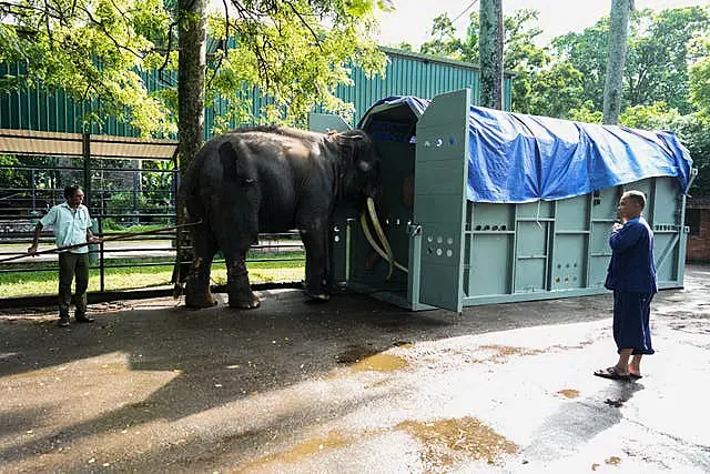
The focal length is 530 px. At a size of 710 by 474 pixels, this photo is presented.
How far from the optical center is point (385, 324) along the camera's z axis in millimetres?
7062

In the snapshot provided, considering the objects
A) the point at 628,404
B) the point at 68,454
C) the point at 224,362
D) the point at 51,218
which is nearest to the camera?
the point at 68,454

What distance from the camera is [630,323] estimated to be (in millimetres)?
4848

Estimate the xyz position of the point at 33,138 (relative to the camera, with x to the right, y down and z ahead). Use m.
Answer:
(-4.73, -1.45, 7.85)

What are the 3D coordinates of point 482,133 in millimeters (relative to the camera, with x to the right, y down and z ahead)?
(1870, -1519, 7852)

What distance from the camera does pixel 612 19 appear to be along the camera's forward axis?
54.6 ft

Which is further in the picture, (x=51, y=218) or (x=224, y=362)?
(x=51, y=218)

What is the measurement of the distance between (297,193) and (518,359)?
3964mm

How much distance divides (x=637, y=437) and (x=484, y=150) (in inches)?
193

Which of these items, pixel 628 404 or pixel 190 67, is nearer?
pixel 628 404

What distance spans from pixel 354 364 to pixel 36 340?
11.9ft

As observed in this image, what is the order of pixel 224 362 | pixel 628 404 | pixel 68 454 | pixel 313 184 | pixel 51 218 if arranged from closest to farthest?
pixel 68 454, pixel 628 404, pixel 224 362, pixel 51 218, pixel 313 184

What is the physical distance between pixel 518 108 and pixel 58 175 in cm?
2555

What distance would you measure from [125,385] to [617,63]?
1704 cm

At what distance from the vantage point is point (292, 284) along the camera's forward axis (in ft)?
32.7

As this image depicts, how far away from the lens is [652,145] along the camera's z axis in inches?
393

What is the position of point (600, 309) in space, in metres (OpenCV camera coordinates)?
(3.87, 1.13, 8.39)

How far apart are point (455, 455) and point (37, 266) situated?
36.4 ft

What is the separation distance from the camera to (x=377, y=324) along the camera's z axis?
7.05m

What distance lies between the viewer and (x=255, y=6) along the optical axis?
25.1 feet

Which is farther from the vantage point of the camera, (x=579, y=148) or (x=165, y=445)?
(x=579, y=148)

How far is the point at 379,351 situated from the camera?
580cm

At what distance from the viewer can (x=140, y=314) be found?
7.34m
